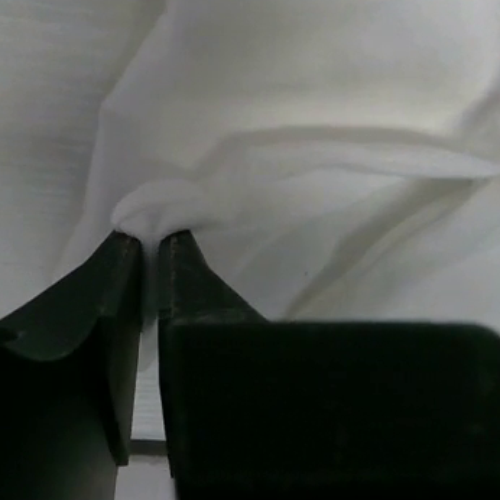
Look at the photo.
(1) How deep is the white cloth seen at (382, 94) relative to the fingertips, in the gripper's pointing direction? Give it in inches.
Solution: About 1.0 in
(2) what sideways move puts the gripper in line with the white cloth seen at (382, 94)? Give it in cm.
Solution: Right by 5.9 cm
